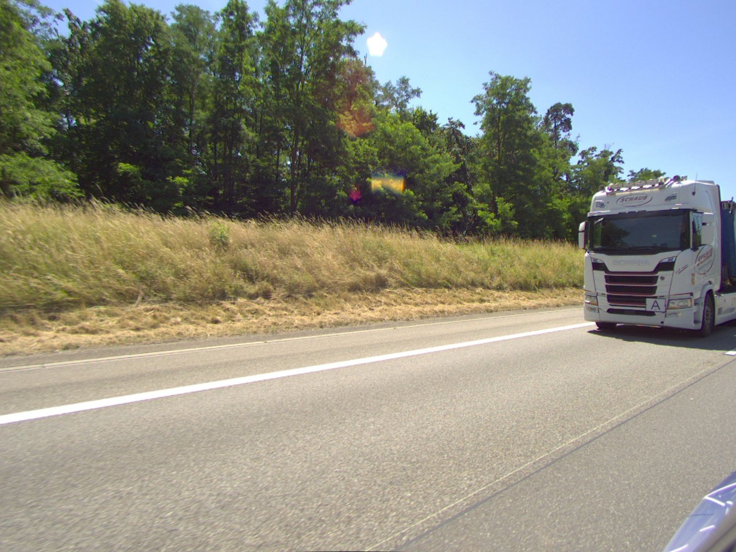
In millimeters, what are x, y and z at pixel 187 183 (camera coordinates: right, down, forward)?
(-9593, -4723, 23921)

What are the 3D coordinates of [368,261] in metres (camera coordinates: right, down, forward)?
(0.02, -0.51, 16.99)

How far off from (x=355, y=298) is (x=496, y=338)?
5200 mm

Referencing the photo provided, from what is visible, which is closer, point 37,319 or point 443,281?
point 37,319

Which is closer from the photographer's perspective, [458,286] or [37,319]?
[37,319]

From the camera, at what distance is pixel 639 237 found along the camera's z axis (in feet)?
43.2

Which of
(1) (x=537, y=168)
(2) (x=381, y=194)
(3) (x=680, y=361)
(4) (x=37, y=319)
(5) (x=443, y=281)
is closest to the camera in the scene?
(3) (x=680, y=361)

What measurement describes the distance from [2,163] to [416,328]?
51.6ft

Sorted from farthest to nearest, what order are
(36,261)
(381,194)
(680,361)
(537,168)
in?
(537,168) → (381,194) → (36,261) → (680,361)

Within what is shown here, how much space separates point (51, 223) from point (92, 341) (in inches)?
181

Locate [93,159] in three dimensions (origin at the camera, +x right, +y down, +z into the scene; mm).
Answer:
(-17567, -7171, 28522)

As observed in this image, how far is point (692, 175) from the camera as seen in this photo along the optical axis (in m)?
11.3

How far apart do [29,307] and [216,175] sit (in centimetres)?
2431

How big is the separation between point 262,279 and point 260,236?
2.29m

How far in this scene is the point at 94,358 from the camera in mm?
7648

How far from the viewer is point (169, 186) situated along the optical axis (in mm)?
22757

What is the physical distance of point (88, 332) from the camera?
9.15 m

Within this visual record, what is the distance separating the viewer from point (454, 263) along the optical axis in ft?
65.9

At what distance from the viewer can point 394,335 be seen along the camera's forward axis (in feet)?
35.0

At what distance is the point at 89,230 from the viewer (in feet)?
38.6

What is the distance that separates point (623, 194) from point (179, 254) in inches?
462

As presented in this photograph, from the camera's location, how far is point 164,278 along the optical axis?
1155cm

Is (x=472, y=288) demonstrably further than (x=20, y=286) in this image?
Yes
